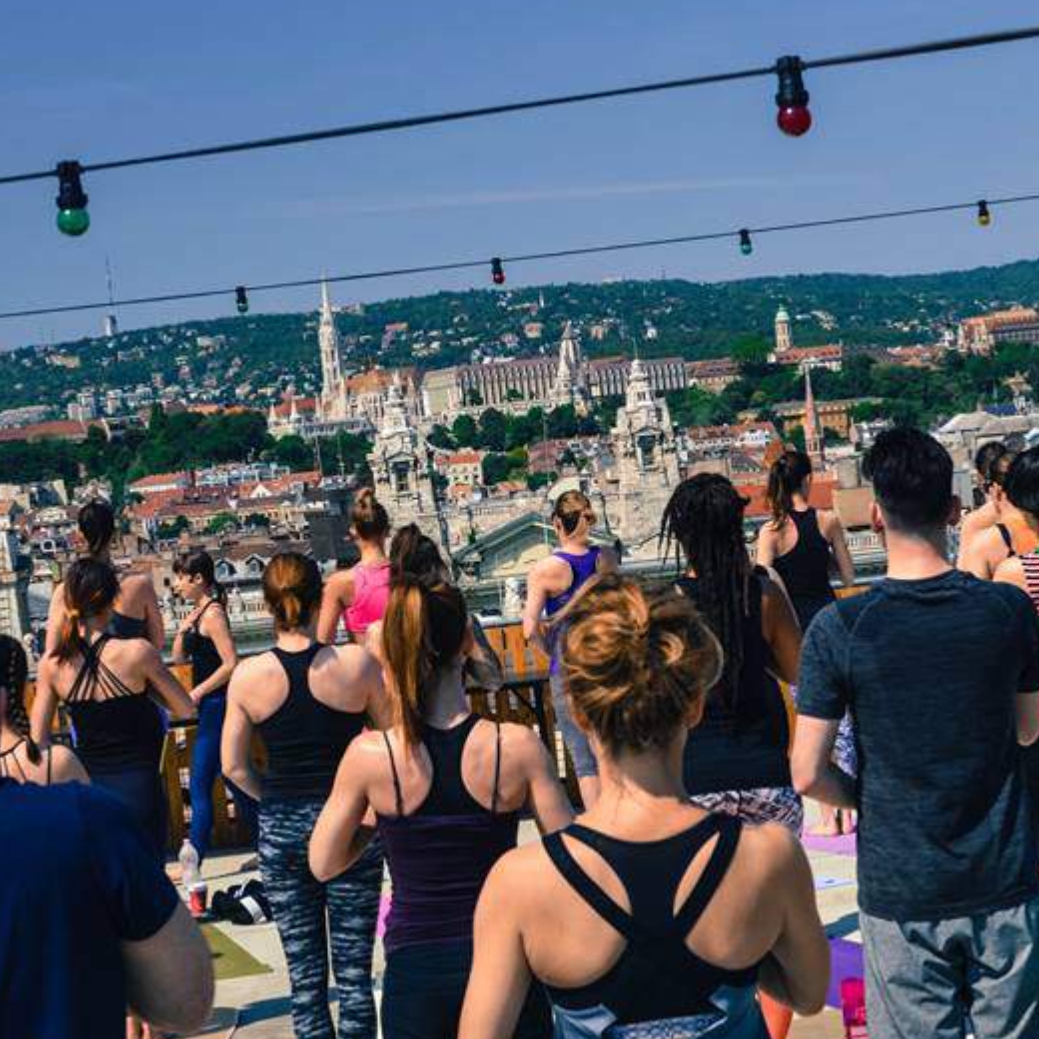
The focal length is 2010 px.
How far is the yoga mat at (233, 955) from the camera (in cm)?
797.1
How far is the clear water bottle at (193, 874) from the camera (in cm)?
899.2
